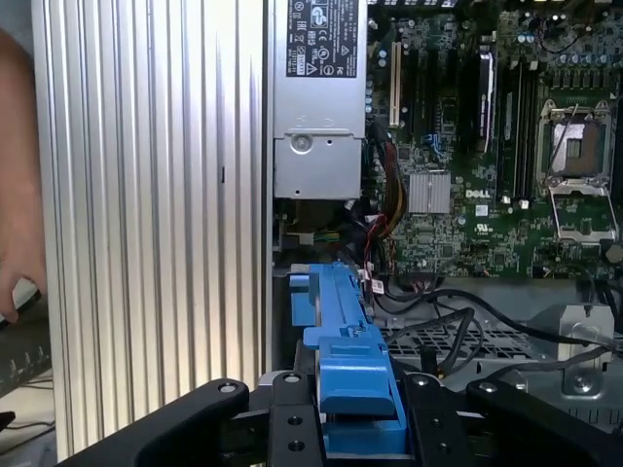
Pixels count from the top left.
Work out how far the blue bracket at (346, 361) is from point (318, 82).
22.2 centimeters.
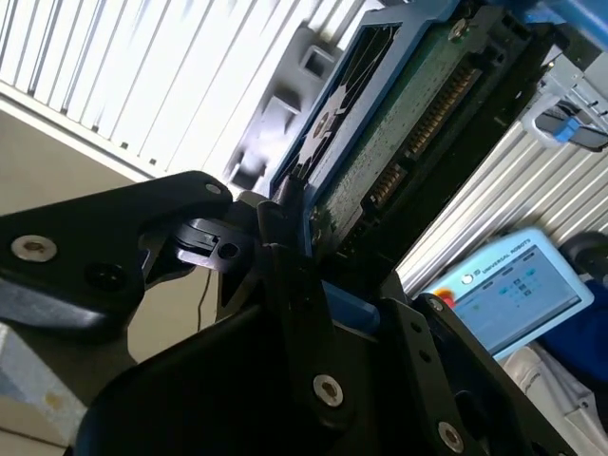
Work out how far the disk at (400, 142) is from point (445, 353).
6.2 centimeters.
